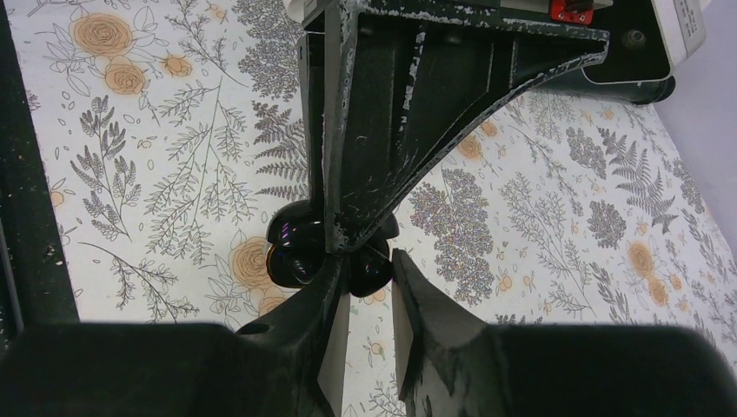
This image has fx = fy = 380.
Query: hey which is further back, point (375, 155) or point (168, 171)
Result: point (168, 171)
Query: Work out how far point (602, 371) is from the camera's viewpoint. Report lengths in cm. Roughly is fine. Leave out the unit.
Result: 3
Query: Find the distance between point (233, 182) and the camera. Report lengths in cm. Roughly is fine. Leave out the unit.
Result: 29
Query: In the actual world, point (168, 171) is how far from point (197, 209) (cm)? Roughly is fine. Leave out the unit.
Result: 4
